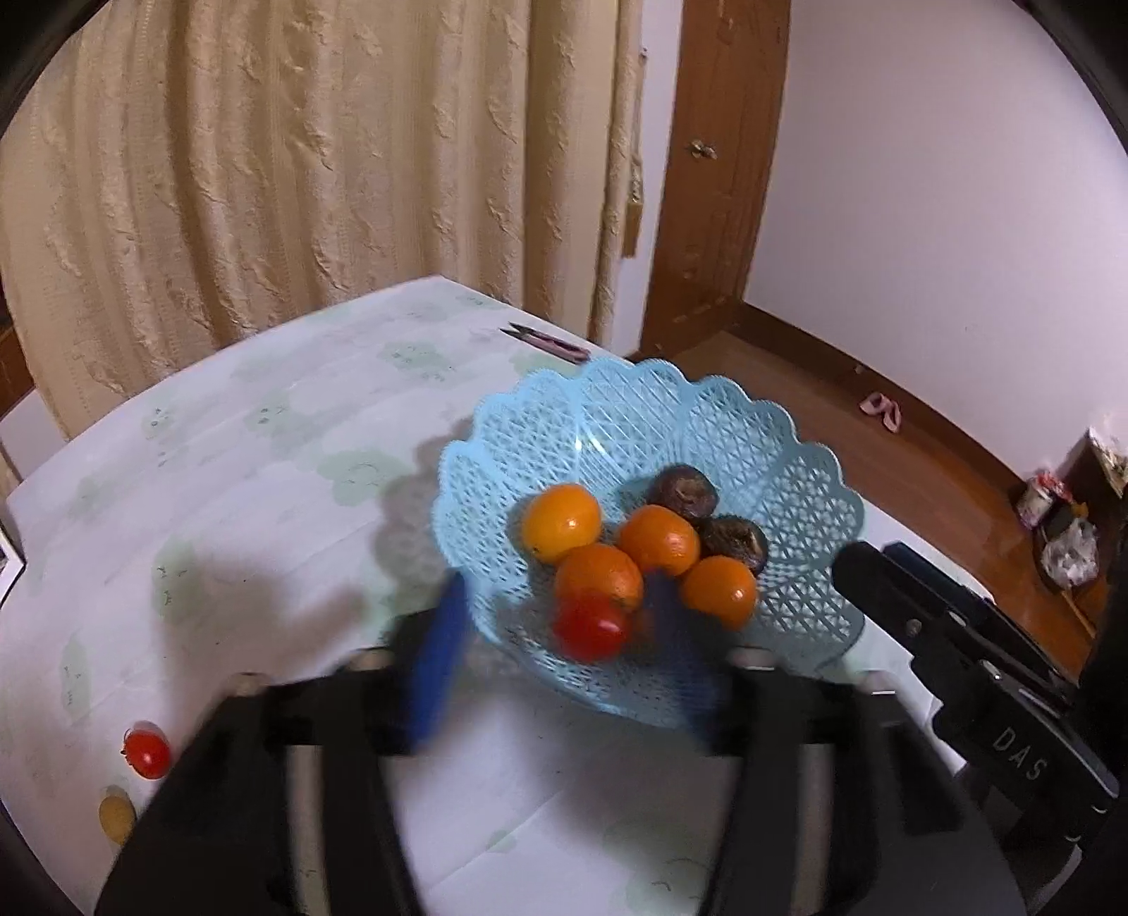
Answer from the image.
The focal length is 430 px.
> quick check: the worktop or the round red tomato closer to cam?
round red tomato
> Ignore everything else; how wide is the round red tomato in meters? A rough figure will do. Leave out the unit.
0.03
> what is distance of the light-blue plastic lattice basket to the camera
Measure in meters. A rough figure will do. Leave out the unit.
0.22
